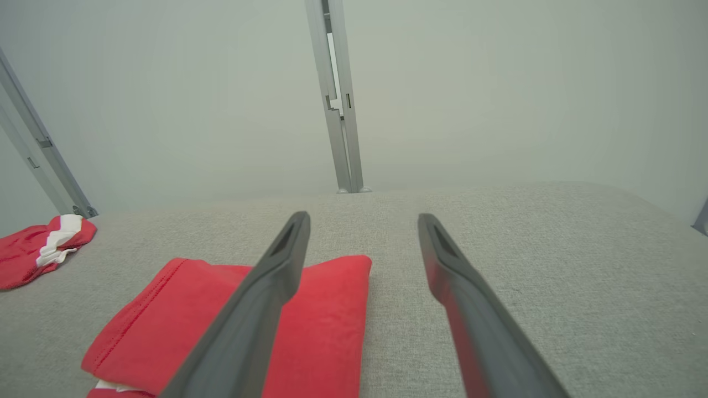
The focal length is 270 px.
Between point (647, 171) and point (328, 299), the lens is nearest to point (328, 299).
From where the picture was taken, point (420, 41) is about 24.1 in away.
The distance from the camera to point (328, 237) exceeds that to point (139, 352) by 6.0 in.
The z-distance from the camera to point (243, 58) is 26.8 in.
